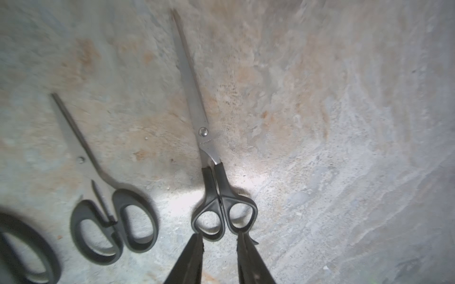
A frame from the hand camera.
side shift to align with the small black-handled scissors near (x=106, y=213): Left 82 millimeters.
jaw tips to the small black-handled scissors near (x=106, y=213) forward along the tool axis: 17 millimeters.
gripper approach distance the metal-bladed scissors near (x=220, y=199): 28 millimeters.
